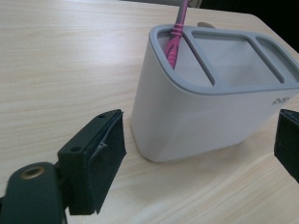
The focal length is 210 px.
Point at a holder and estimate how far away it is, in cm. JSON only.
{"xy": [206, 102], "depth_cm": 14.1}
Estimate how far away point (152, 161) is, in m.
0.213
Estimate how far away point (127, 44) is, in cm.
32.3
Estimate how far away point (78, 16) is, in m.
0.324
